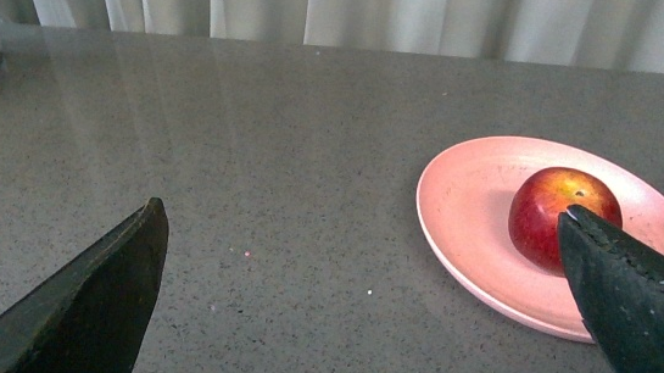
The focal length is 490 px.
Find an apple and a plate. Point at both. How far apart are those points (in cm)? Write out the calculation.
Apple: pixel (546, 213), depth ≈ 36.1 cm
Plate: pixel (468, 206), depth ≈ 44.8 cm
Gap in the image plane ≈ 3.2 cm
Depth gap = 44.8 − 36.1 = 8.7 cm
Distance = √(gap in the image plane² + depth gap²) = √(3.2² + 8.7²) = 9.3 cm
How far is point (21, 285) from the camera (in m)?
0.376
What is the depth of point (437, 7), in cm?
69.7
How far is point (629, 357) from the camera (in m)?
0.080
